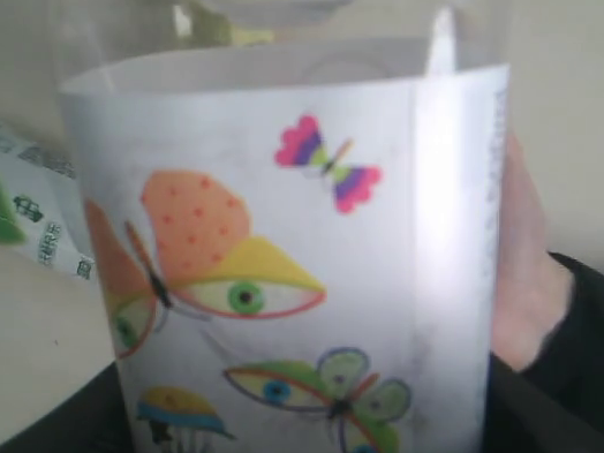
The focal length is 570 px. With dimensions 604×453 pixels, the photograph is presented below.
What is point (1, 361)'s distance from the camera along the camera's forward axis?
1.147 feet

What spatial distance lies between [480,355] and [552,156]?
29.7 centimetres

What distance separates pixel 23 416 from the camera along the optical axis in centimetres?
35.1

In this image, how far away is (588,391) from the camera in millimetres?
257

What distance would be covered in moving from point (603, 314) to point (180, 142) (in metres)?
0.255

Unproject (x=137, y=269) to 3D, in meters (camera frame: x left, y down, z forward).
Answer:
(0.020, 0.005, 0.069)

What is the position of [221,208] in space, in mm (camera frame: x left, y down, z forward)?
(9, -2, 64)

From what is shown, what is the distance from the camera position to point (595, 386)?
0.843 feet

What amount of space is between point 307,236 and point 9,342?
1.126ft

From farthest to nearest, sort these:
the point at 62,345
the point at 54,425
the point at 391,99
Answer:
the point at 62,345, the point at 54,425, the point at 391,99

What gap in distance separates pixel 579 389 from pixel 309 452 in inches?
8.90

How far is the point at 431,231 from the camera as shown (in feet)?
0.229

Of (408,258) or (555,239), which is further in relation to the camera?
(555,239)

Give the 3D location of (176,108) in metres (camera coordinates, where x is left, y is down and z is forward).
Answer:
(0.014, -0.013, 0.062)

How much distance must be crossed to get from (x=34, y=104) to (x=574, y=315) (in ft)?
1.058

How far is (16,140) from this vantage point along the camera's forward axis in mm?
308

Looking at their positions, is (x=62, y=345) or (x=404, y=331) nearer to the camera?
(x=404, y=331)

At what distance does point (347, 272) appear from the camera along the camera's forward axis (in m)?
0.067

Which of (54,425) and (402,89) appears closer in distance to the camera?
(402,89)

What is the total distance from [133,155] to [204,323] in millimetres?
21

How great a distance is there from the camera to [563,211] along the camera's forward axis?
362mm

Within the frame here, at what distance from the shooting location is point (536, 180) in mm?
362

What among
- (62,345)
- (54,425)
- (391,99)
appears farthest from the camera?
(62,345)
